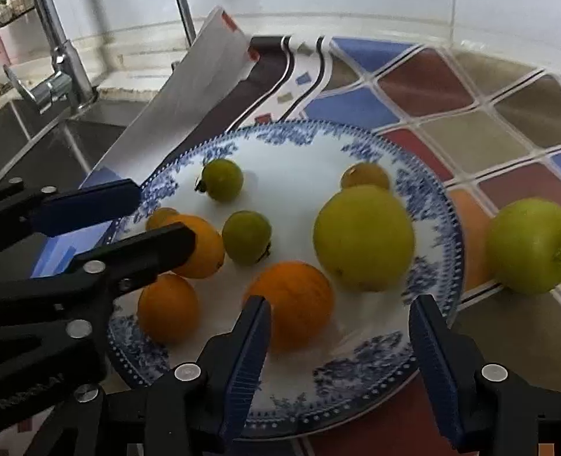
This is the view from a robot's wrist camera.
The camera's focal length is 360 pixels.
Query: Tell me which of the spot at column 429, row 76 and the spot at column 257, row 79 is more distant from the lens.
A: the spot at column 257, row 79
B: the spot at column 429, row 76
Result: A
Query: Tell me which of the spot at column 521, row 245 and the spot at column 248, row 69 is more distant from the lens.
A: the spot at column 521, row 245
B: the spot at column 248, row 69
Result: B
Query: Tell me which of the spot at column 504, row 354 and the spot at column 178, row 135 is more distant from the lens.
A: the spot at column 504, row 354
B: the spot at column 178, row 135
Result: B
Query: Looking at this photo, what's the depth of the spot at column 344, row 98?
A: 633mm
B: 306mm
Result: B
